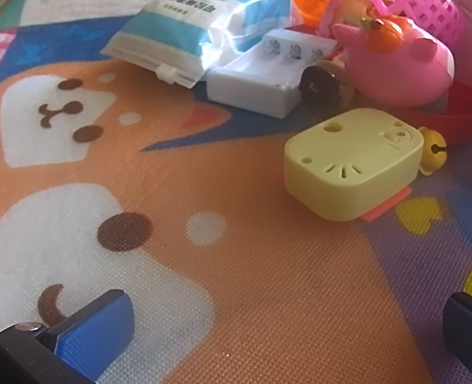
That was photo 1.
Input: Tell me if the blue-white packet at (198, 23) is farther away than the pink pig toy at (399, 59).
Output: yes
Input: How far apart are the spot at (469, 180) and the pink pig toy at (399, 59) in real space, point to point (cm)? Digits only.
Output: 6.5
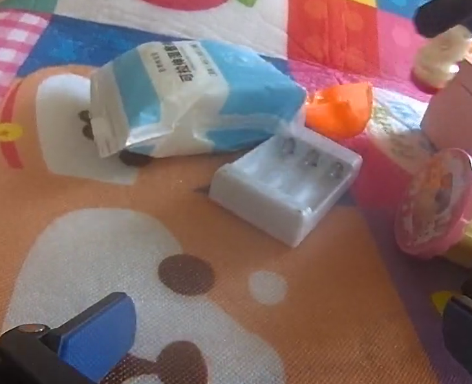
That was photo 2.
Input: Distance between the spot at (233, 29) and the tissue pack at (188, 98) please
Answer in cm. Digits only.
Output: 19.6
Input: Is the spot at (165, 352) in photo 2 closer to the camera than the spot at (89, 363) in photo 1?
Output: no
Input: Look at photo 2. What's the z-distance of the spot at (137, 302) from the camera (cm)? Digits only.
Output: 17.0
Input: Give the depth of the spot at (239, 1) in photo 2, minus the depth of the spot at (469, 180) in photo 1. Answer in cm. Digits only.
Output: 20.5
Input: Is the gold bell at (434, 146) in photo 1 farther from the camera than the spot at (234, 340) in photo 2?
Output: yes
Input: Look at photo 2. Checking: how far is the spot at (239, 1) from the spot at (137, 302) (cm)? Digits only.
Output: 31.7
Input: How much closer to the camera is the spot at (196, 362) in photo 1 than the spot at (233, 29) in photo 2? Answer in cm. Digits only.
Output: 25.3
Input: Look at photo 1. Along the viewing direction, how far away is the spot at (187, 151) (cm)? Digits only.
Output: 23.1
